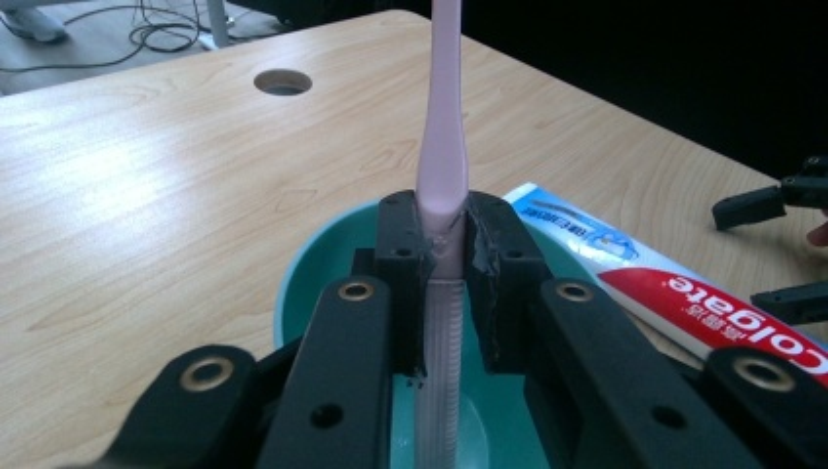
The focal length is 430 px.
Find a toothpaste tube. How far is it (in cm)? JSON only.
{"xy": [662, 292], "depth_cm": 22.3}
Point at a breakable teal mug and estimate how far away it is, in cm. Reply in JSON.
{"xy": [498, 444], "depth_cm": 17.0}
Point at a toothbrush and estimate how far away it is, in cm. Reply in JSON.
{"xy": [440, 192], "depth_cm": 9.2}
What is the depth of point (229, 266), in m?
0.225
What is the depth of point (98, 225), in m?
0.230
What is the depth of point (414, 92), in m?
0.391
